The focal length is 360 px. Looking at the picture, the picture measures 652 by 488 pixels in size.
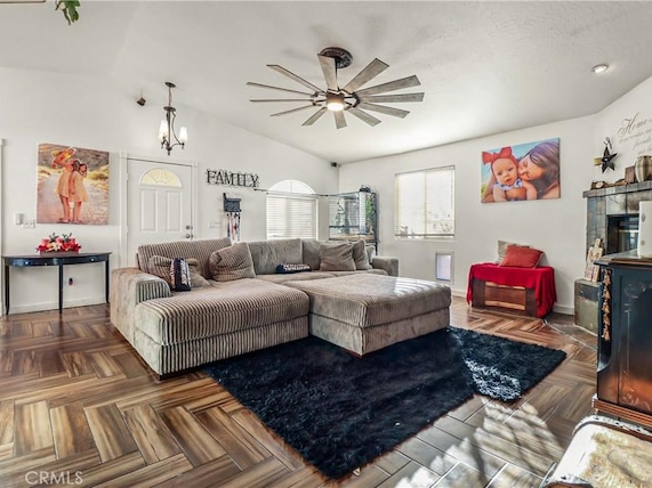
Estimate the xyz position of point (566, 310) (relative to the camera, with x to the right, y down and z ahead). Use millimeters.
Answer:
(2986, 827, 4428)

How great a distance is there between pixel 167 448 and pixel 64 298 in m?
4.07

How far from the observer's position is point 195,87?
478cm

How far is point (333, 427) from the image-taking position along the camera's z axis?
1.91m

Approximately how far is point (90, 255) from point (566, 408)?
16.5 feet

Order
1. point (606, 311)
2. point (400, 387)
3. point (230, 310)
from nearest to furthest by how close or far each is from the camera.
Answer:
point (606, 311)
point (400, 387)
point (230, 310)

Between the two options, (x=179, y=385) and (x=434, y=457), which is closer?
(x=434, y=457)

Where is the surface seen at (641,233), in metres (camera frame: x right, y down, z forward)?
(1.44, -0.05, 1.63)

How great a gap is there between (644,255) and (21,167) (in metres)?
5.97

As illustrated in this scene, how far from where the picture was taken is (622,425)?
1.14 metres

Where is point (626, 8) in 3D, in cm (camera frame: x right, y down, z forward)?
(207, -162, 245)

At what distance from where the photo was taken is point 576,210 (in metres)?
4.36

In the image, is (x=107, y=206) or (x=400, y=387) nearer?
(x=400, y=387)

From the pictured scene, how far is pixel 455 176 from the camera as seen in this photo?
5581 mm

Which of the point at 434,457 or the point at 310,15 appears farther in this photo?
the point at 310,15

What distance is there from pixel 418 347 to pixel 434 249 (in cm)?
302

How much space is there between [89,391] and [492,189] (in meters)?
5.07

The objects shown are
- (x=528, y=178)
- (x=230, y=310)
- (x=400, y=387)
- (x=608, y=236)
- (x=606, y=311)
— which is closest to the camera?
(x=606, y=311)

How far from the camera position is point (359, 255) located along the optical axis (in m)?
5.01

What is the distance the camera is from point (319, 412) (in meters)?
2.06

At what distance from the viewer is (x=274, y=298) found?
308 centimetres

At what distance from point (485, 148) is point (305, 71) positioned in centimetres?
289

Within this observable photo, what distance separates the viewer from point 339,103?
10.4 ft
